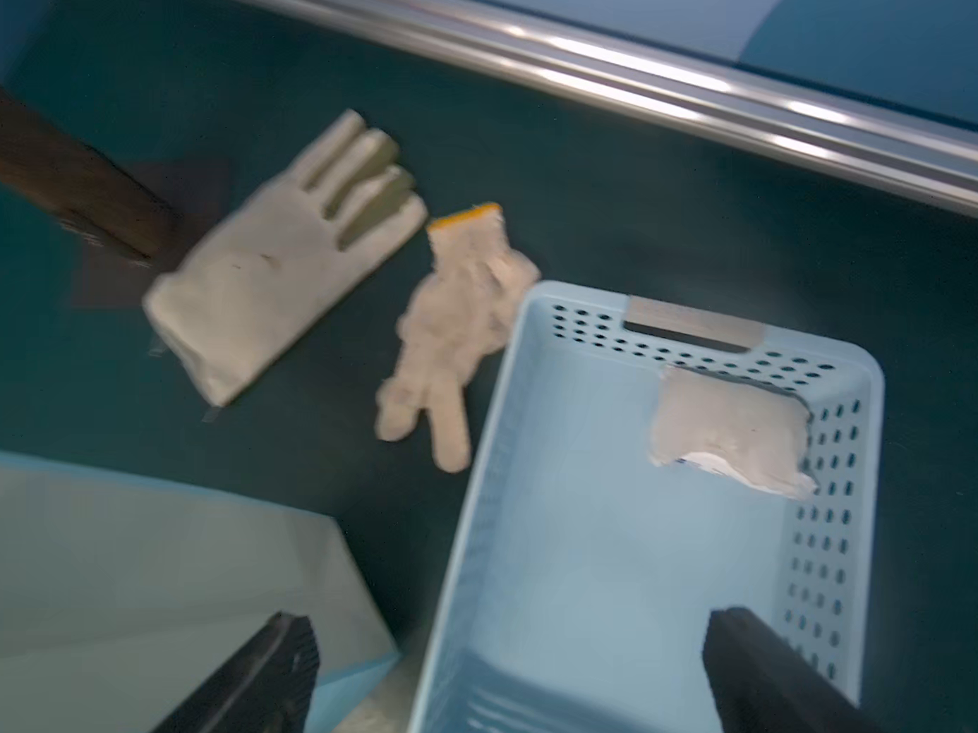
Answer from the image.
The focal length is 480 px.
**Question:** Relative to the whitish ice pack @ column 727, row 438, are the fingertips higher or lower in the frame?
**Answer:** lower

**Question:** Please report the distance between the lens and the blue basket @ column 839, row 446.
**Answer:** 29.3 centimetres

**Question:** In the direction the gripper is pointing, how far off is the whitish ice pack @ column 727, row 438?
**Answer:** 21.0 centimetres

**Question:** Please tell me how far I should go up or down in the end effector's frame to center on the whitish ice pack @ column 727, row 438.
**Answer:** 9.4 centimetres down

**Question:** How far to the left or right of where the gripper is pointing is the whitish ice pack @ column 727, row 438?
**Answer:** 15.2 centimetres to the right

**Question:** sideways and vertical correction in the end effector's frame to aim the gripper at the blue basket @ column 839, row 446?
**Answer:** 20.7 centimetres to the right, 8.1 centimetres down

